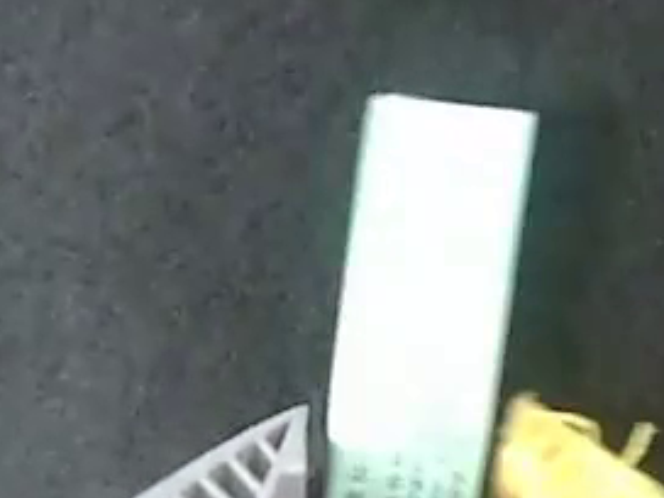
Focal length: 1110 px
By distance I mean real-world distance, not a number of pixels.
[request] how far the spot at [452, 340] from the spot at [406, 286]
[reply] 0.01 m.
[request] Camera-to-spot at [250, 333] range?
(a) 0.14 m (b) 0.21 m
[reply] (a) 0.14 m
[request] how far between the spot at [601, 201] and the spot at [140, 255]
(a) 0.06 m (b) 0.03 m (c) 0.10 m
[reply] (a) 0.06 m
